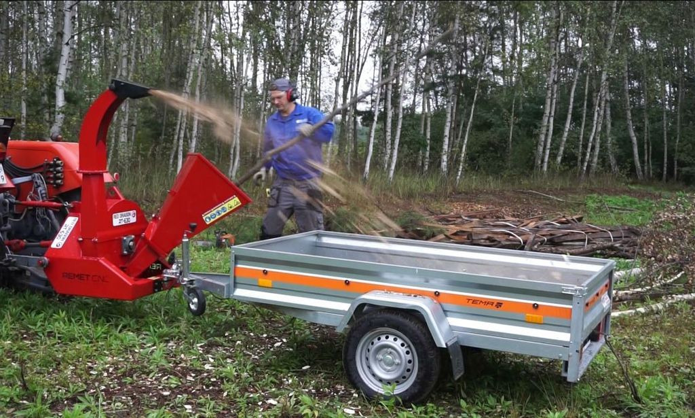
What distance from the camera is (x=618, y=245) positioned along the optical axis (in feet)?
30.3

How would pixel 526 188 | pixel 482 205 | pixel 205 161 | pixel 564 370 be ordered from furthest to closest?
1. pixel 526 188
2. pixel 482 205
3. pixel 205 161
4. pixel 564 370

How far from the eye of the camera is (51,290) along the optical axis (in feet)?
17.0

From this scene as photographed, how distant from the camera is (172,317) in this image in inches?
213

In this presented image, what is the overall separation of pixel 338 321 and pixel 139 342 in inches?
69.7

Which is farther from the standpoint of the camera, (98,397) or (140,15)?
(140,15)

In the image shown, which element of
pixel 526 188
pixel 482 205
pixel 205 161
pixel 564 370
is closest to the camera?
pixel 564 370

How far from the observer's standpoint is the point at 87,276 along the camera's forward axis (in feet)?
16.2

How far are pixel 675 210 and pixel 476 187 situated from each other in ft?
32.3

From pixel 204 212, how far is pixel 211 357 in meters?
1.17

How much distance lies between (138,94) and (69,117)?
329 inches

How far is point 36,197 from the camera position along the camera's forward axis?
5.32m

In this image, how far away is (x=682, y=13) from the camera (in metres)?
26.8

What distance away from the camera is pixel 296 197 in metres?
6.09

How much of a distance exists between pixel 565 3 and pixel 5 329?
68.4ft

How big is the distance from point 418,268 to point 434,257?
1.38 meters

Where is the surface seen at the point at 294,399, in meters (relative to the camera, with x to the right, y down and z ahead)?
(-0.33, 1.18, 3.88)

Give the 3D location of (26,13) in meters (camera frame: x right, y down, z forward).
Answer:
(-8.57, -5.22, 16.77)

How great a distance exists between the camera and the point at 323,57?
2339 centimetres

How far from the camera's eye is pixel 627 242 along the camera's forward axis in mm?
9336

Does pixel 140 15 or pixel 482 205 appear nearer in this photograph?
pixel 482 205

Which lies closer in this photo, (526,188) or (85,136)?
(85,136)

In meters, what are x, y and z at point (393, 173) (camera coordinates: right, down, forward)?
(1.28, -0.98, 17.34)
